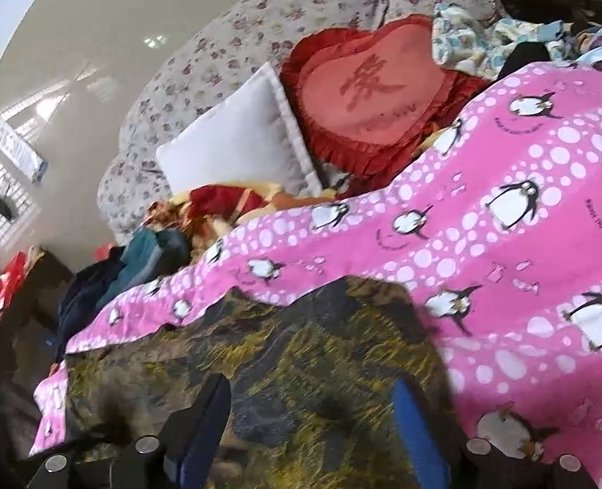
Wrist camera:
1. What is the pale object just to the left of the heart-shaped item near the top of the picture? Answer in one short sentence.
It is a white pillow.
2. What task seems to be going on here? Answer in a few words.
Handling or folding a camouflage-patterned cloth
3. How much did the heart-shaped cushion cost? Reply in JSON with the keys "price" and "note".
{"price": null, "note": "The photo doesn't show what the cushion cost, so I can't tell."}
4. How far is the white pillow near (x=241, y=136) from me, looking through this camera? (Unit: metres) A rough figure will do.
Around 0.71 meters.
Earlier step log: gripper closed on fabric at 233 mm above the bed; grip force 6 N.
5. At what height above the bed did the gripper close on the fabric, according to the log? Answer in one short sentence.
The gripper closed on the fabric at 233 mm above the bed.
